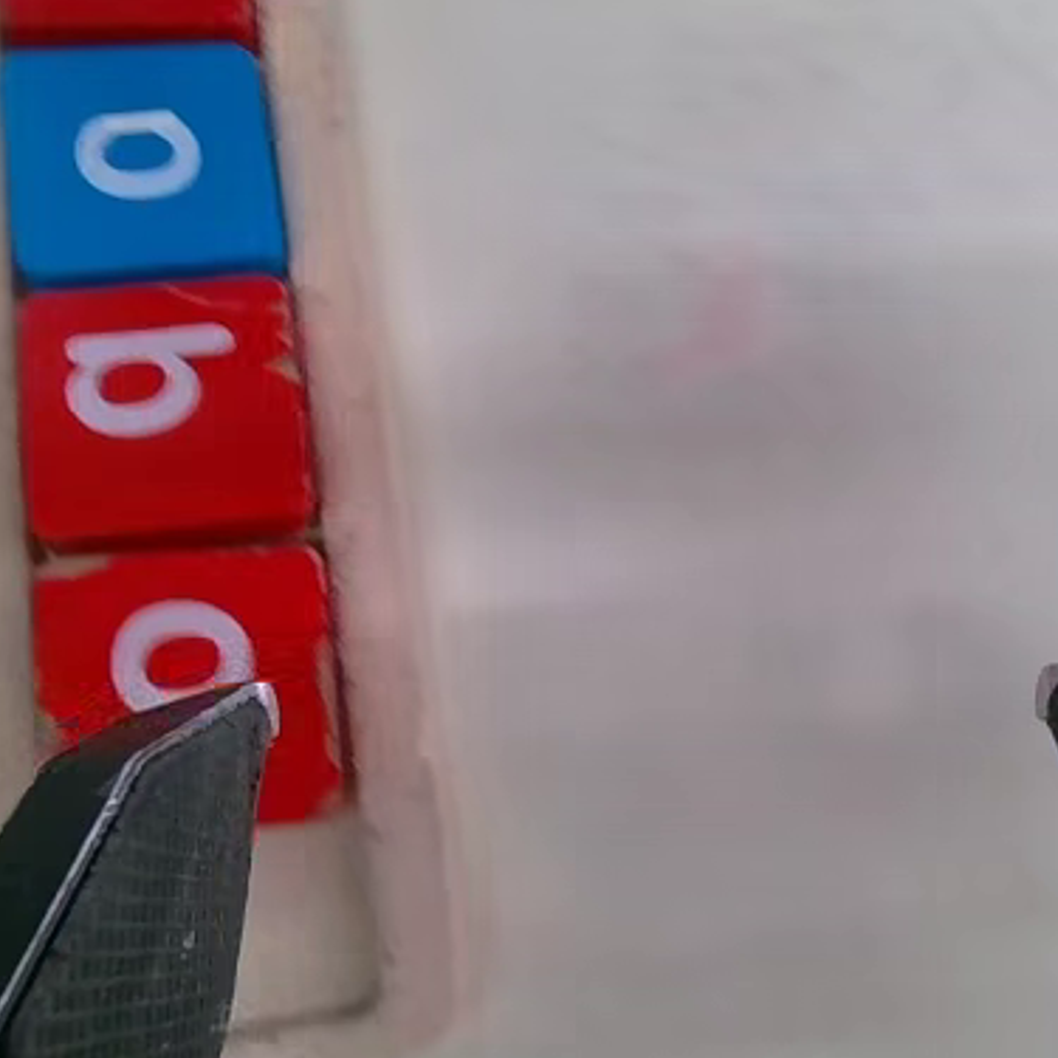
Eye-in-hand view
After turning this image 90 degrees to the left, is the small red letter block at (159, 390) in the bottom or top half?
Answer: Bottom.
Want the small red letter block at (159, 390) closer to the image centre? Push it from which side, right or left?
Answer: Left.
